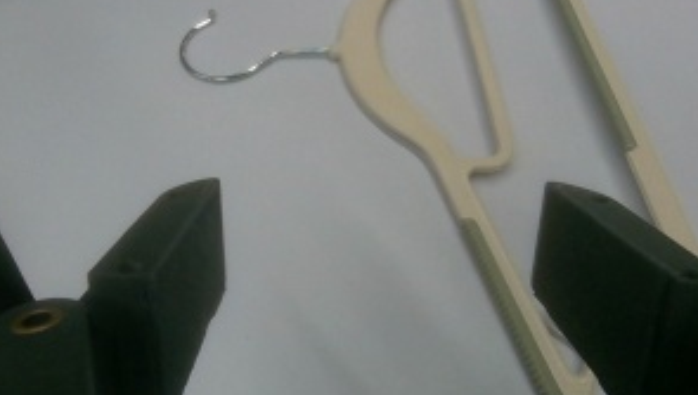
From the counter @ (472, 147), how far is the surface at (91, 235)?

16.6 cm.

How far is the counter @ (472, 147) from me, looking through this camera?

23.1 cm.

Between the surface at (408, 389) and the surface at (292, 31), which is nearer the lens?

The surface at (408, 389).

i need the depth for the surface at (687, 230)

20.7 cm.

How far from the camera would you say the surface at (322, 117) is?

23.8 cm.

